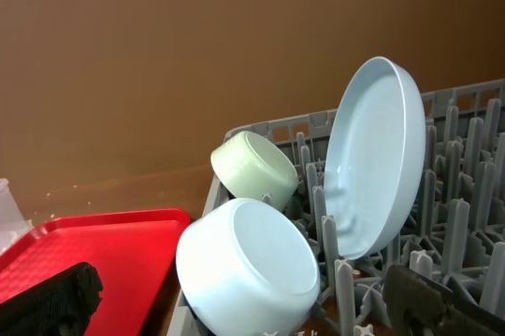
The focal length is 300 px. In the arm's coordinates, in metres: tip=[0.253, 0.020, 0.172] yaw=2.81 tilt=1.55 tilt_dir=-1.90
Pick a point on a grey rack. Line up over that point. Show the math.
Grey rack: at (484, 196)
Where the gripper would land: below the picture
Error right in the picture: about 0.220 m
Error up in the picture: about 0.186 m
Picture right, in the arm's axes = (cos(yaw), sin(yaw)) = (cos(2.81), sin(2.81)) = (-0.946, 0.326)
Picture up, in the arm's axes = (-sin(yaw), cos(yaw)) = (-0.326, -0.946)
Move = error right * picture right + error up * picture up = 0.220 * (-0.946, 0.326) + 0.186 * (-0.326, -0.946) = (-0.269, -0.104) m
New position = tip + move = (0.253, 0.020) + (-0.269, -0.104) = (-0.016, -0.084) m
Length of the move = sqrt((-0.269)^2 + (-0.104)^2) = 0.288 m
Lined up already (within 0.02 m)? 0.288 >= 0.02, so no
